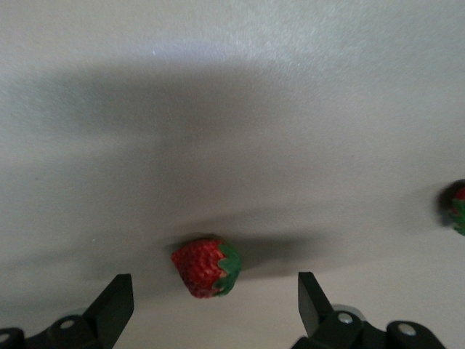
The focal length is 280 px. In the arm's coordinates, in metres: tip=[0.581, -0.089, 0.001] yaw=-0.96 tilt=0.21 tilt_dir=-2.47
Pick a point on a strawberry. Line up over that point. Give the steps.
Strawberry: at (207, 263)
Spot straight below the gripper: (215, 278)
Gap right in the image ≈ -0.004 m
Gap up in the image ≈ 0.014 m
Image right, in the arm's axes = (cos(yaw), sin(yaw)) = (cos(-0.96), sin(-0.96)) = (0.574, -0.819)
Image up, in the arm's axes = (-sin(yaw), cos(yaw)) = (0.819, 0.574)
Move = gap right * image right + gap up * image up = -0.004 * (0.574, -0.819) + 0.014 * (0.819, 0.574) = (0.009, 0.011) m
Target = tip + move = (0.581, -0.089) + (0.009, 0.011) = (0.590, -0.078) m
Distance to move = sqrt(0.009^2 + 0.011^2) = 0.014 m
Lined up before the move (within 0.02 m)? 0.014 < 0.02, so yes
